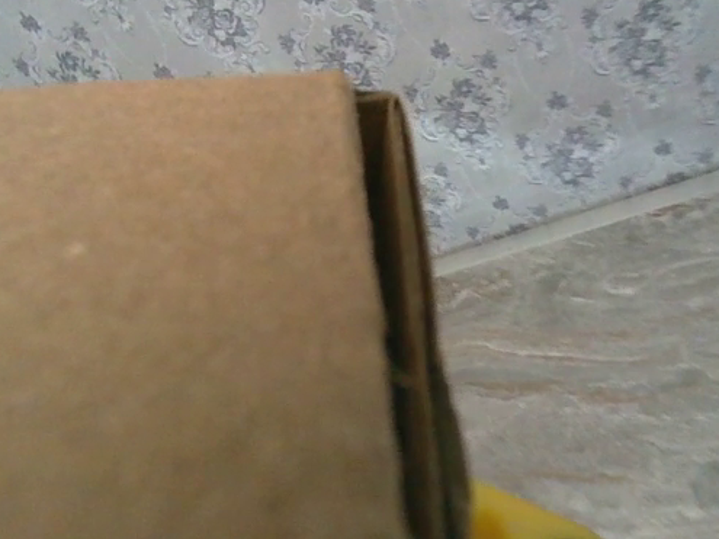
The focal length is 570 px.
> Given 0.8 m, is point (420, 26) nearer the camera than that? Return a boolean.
True
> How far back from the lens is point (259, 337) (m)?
The camera is 0.049 m from point (259, 337).
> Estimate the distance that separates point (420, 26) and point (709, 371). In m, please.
Estimated: 0.254 m.
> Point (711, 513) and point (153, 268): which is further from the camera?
Point (711, 513) lies farther out.
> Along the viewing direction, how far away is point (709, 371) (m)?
0.293 m, roughly.
